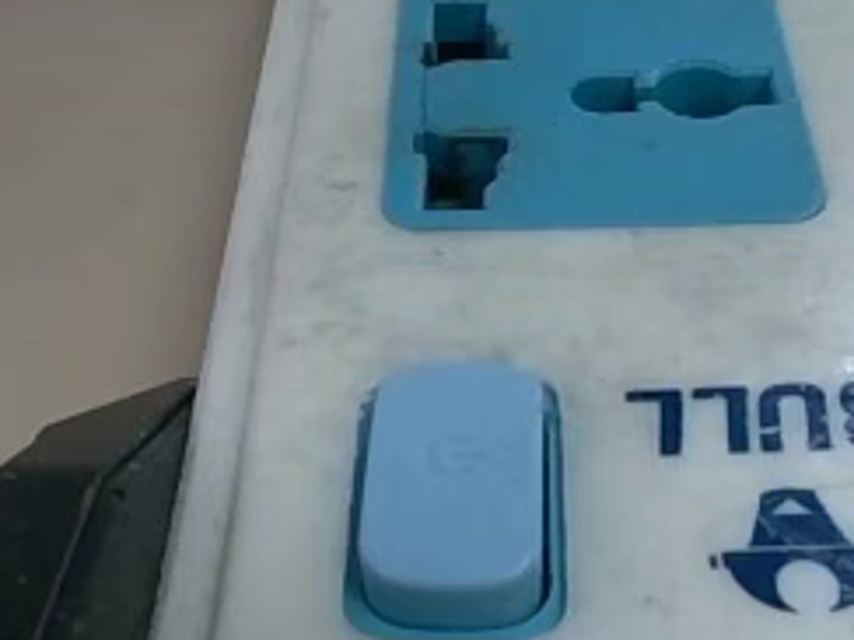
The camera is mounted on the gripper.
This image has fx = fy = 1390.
Which is smaller in real life, the power strip or the blue switch?
[A] the blue switch
[B] the power strip
Answer:
A
Compared with the blue switch, is the power strip further right or left in the photo?
[A] left
[B] right
Answer:
B
